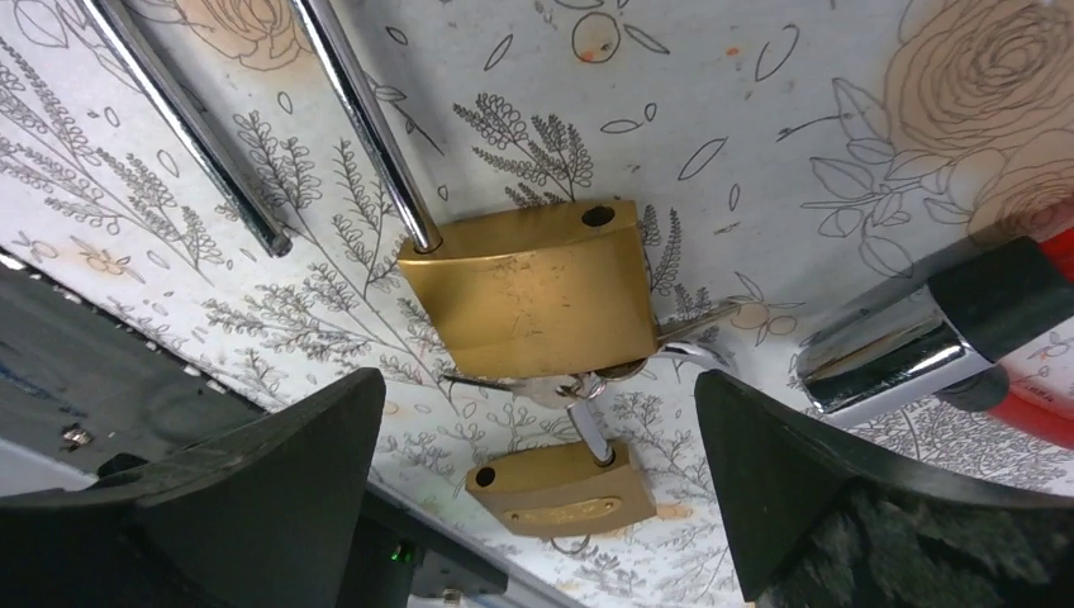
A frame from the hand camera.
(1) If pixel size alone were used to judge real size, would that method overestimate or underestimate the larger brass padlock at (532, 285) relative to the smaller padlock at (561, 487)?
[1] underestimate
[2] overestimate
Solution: 2
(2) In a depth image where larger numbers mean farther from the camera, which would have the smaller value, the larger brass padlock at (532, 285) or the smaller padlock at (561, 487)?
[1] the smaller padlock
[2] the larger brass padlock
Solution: 2
